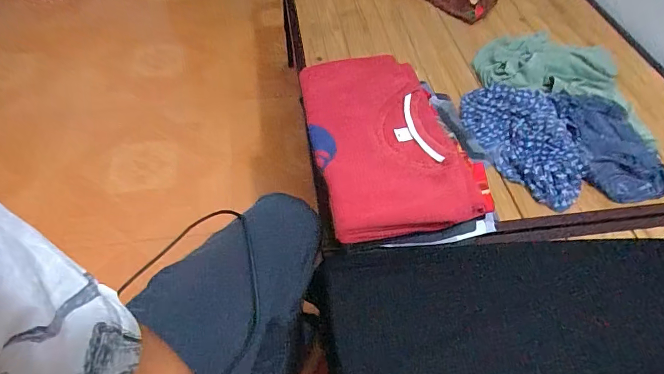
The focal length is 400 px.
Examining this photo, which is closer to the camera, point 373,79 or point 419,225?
point 419,225

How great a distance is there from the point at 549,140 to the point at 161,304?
26.66 inches

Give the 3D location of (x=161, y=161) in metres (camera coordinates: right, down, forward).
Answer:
(-0.508, -0.077, 1.194)

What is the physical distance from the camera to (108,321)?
0.942ft

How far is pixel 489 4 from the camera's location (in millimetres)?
1023

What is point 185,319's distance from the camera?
0.521 meters

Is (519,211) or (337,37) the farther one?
(337,37)

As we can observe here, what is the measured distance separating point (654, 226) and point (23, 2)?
2270mm

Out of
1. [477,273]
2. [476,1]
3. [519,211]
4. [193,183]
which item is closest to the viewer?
[477,273]

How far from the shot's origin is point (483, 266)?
1.960 ft

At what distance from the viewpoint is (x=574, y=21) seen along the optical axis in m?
1.007

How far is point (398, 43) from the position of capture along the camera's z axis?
3.373 feet

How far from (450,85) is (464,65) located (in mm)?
59

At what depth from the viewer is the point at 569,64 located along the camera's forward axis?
2.707 ft

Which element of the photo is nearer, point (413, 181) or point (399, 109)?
point (413, 181)

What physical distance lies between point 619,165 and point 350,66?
1.599 ft

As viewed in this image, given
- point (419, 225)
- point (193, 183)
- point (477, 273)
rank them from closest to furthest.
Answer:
1. point (419, 225)
2. point (477, 273)
3. point (193, 183)

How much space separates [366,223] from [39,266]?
0.335m

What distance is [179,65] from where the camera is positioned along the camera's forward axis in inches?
57.83

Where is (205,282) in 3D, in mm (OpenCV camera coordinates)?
(-167, 125, 526)

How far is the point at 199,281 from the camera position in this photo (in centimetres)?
52.4

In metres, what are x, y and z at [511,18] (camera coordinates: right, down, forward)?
(0.454, -0.425, 1.012)

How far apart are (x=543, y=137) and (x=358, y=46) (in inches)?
21.51
